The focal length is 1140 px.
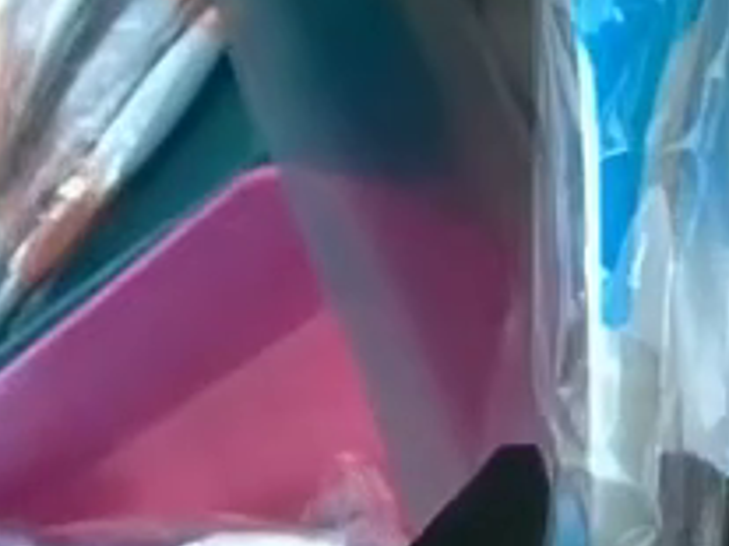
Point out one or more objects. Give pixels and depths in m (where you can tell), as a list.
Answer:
- clear-wrapped blue toothbrush (716,79)
- pink tray (117,449): 0.328 m

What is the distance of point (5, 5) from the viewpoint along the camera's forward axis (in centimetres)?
31.0

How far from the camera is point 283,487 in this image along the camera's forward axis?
11.93 inches

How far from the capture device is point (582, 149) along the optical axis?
0.089 metres

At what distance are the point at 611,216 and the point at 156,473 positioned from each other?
0.863ft

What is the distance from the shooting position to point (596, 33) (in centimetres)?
9.3

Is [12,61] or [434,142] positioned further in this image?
[12,61]

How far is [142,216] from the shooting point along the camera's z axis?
0.336 meters

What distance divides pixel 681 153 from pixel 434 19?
191mm

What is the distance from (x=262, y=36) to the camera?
21.0 centimetres

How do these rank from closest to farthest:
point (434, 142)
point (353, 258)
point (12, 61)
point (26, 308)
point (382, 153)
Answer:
point (353, 258)
point (382, 153)
point (434, 142)
point (12, 61)
point (26, 308)

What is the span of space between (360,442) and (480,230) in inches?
2.85

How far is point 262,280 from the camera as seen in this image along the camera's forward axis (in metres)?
0.260

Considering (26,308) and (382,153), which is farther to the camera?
(26,308)

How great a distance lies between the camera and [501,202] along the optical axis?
260 millimetres

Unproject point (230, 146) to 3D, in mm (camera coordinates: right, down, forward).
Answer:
(-35, -34, 316)

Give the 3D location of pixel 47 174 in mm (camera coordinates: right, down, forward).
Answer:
(-89, -28, 336)
